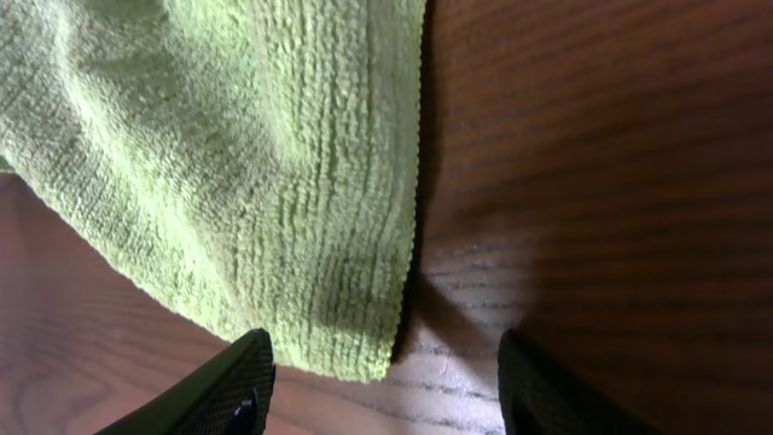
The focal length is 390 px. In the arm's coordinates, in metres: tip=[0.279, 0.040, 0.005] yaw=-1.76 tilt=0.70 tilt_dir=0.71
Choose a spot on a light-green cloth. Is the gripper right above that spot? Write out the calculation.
Light-green cloth: pixel (210, 116)
Where the gripper would land: (418, 339)
Error right in the image ≈ -0.071 m
Error up in the image ≈ 0.069 m
Image right, in the arm's axes = (cos(yaw), sin(yaw)) = (cos(-1.76), sin(-1.76)) = (-0.188, -0.982)
Image up, in the arm's axes = (-sin(yaw), cos(yaw)) = (0.982, -0.188)
Move = error right × image right + error up × image up = -0.071 × (-0.188, -0.982) + 0.069 × (0.982, -0.188) = (0.081, 0.057) m
Target = tip + move = (0.279, 0.040) + (0.081, 0.057) = (0.360, 0.097) m
Distance to move = √(0.081² + 0.057²) = 0.099 m
Lined up (within 0.02 m)? 0.099 ≥ 0.02, so no
